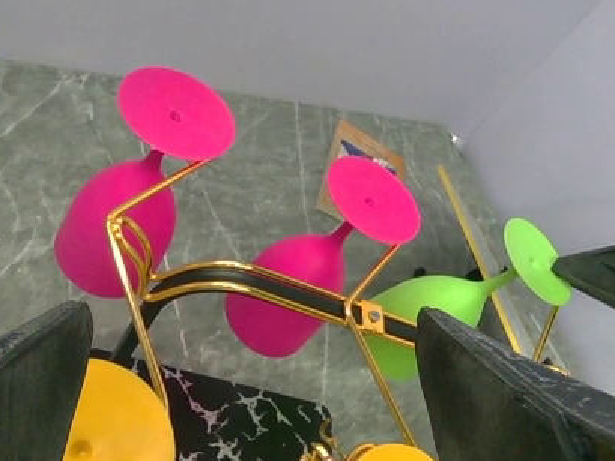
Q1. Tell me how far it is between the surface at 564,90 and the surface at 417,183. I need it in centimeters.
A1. Best guess: 27.5 centimeters.

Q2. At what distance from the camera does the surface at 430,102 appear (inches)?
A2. The surface at 430,102 sits about 41.5 inches away.

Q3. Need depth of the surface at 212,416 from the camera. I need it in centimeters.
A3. Depth: 54.8 centimeters.

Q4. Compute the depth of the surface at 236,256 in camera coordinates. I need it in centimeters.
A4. 70.4 centimeters from the camera.

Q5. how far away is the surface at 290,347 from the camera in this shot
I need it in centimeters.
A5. That's 48.4 centimeters.

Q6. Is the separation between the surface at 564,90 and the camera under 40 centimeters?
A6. No

